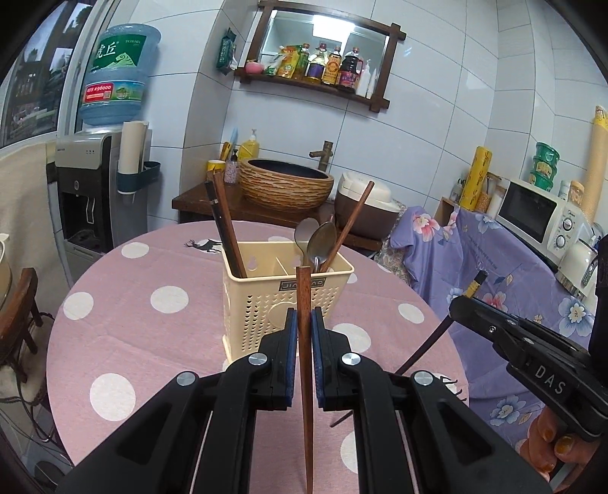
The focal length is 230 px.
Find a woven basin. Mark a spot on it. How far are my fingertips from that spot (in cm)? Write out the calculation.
Where the fingertips would meet: at (304, 316), depth ≈ 13.1 cm
Woven basin: at (281, 186), depth ≈ 75.8 cm
Ahead = object depth − fingertip depth = 75.8 − 13.1 = 62.7 cm
Right of the fingertips ≈ -7.6 cm
Down from the fingertips ≈ -26.7 cm
Total distance = √(ahead² + right² + down²) = √(62.7² + (-7.6)² + (-26.7)²) = 68.6 cm
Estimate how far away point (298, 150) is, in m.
1.094
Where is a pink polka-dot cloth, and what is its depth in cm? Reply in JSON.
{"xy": [142, 318], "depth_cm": 29.3}
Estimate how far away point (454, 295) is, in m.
0.880
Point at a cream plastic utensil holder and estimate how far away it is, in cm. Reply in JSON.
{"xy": [258, 301], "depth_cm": 22.6}
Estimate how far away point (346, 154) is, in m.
1.102
